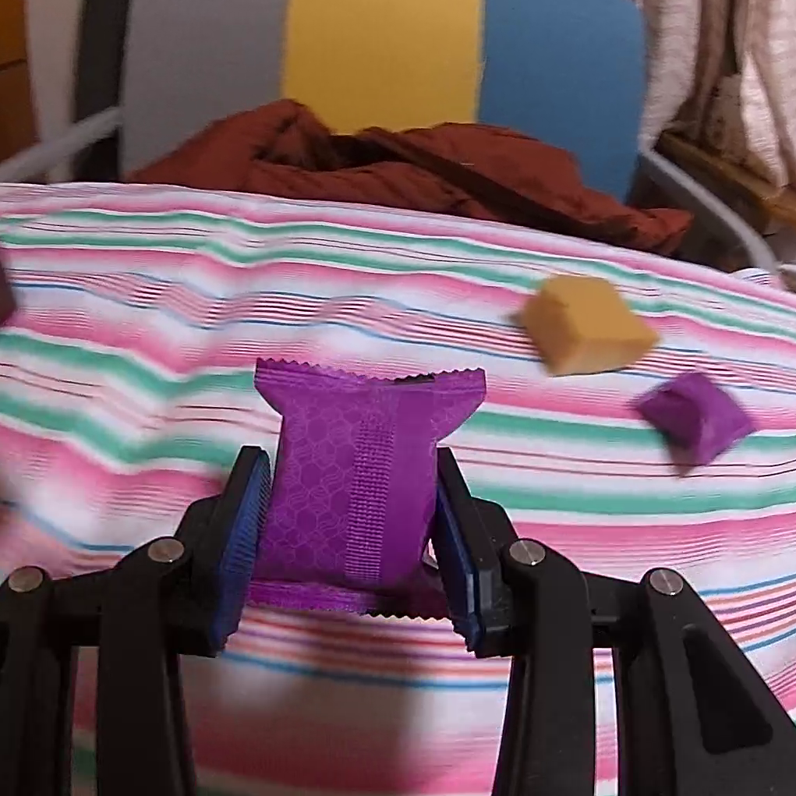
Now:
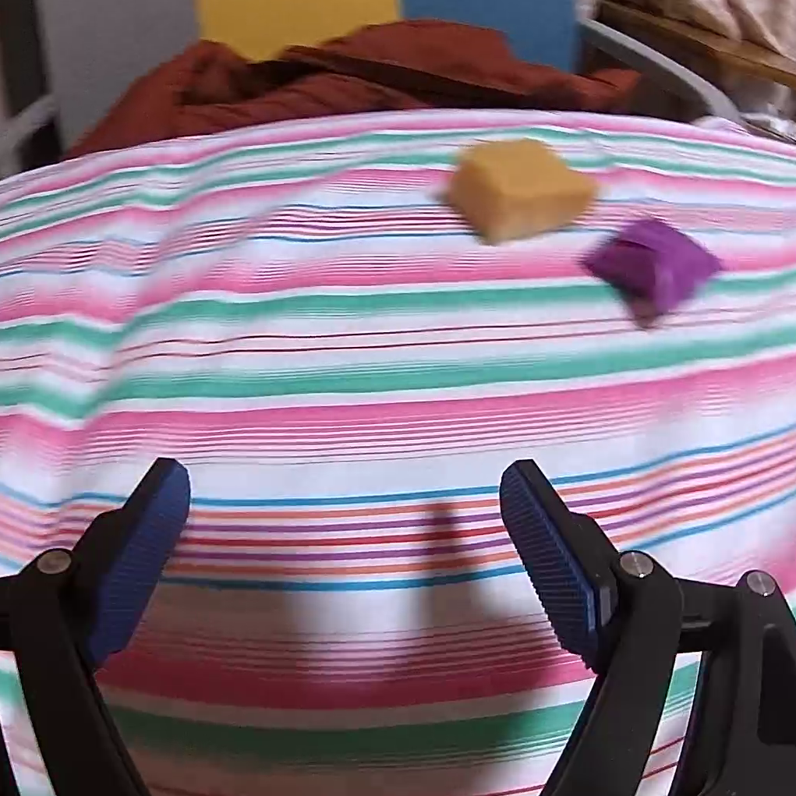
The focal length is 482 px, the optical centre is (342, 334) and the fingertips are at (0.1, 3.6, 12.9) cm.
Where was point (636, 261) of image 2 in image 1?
[683, 413]
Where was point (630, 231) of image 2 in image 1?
[679, 382]
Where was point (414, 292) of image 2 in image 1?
[481, 411]
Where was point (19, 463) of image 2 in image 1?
[57, 494]
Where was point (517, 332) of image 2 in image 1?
[570, 465]
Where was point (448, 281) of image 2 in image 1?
[513, 405]
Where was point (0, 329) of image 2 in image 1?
[47, 343]
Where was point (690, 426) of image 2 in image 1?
[707, 568]
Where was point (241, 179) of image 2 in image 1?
[320, 256]
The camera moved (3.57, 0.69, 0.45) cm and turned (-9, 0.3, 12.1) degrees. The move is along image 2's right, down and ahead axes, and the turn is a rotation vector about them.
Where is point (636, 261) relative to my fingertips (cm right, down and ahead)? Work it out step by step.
Same point in image 1: (683, 413)
Lens distortion: too large to triangulate
Estimated depth ≈ 19.9 cm
Right of the camera ≈ 14.2 cm
Down from the camera ≈ -3.5 cm
From the fingertips = (right, down, depth) − fingertips = (14.2, -3.5, 19.9) − (0.1, 3.6, 12.9) = (14.1, -7.1, 7.0) cm
Would closing now pinch that exact spot? no
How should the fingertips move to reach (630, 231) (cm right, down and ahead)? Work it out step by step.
Same point in image 1: (679, 382)
Lens distortion: too large to triangulate
Estimated depth ≈ 21.1 cm
Right of the camera ≈ 14.8 cm
Down from the camera ≈ -5.3 cm
From the fingertips = (right, down, depth) − fingertips = (14.8, -5.3, 21.1) − (0.1, 3.6, 12.9) = (14.7, -8.9, 8.2) cm
Would closing now pinch that exact spot? no
